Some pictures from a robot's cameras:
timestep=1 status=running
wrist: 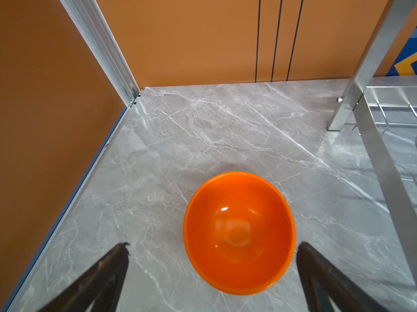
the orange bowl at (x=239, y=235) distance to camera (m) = 0.20
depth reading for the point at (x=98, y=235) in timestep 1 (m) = 0.25
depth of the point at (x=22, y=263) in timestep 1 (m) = 0.27
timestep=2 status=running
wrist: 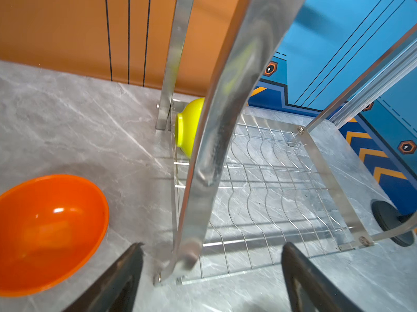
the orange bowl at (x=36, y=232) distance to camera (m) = 0.20
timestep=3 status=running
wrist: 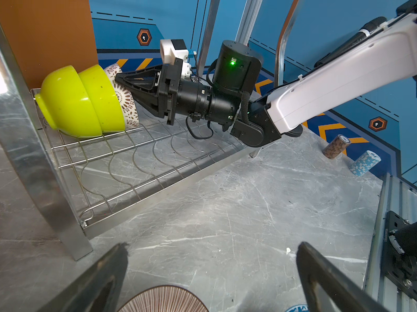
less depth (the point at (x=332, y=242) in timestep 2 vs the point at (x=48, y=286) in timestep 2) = point at (x=48, y=286) in timestep 2
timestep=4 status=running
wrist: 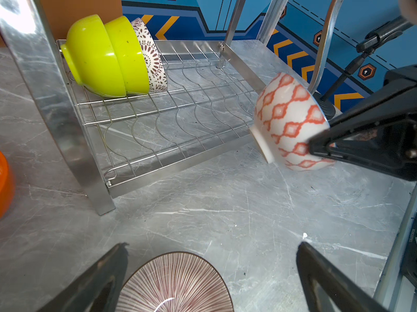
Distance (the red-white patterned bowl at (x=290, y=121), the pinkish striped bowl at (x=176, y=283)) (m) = 0.20
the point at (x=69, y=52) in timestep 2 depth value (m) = 0.37
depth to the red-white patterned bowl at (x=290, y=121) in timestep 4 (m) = 0.16
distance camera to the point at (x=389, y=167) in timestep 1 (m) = 0.17
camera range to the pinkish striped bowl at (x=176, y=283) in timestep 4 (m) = 0.20
